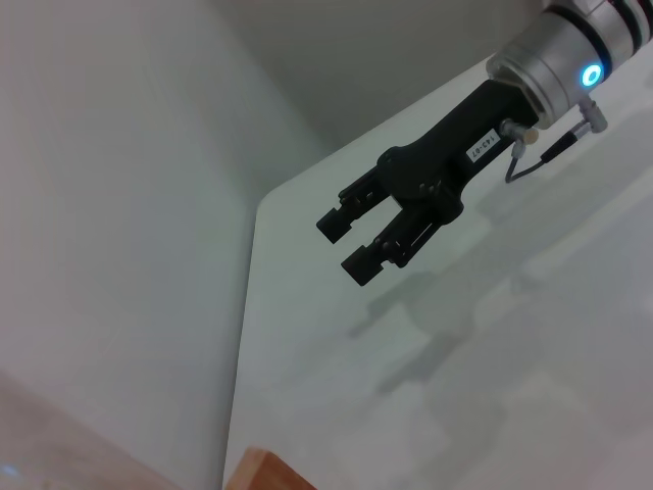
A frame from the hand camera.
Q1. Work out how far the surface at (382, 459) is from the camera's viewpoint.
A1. 15.3 in

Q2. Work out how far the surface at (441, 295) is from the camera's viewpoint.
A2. 17.9 in

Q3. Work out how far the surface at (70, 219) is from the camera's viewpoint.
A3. 18.6 in

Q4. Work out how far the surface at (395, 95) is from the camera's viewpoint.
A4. 42.0 in

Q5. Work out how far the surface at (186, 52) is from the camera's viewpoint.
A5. 29.7 in

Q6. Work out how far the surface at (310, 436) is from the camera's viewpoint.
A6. 17.2 in

